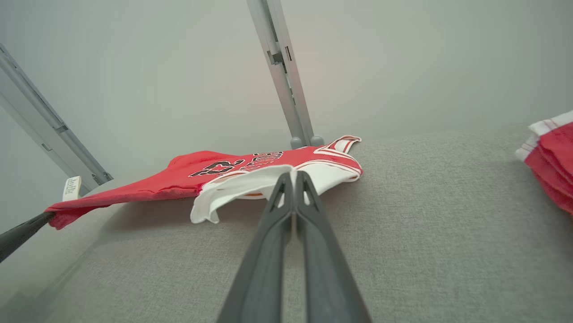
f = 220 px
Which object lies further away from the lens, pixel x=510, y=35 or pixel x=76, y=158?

Pixel x=76, y=158

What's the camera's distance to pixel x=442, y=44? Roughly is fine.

Approximately 47 cm

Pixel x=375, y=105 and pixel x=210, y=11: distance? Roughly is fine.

Approximately 49 cm

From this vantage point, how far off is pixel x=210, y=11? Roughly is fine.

Approximately 56 cm

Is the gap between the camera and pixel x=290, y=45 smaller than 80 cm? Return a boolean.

True

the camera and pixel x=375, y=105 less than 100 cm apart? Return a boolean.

True

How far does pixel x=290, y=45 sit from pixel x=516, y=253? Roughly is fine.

Approximately 56 cm

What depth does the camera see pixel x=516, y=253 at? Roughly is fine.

Approximately 15 cm

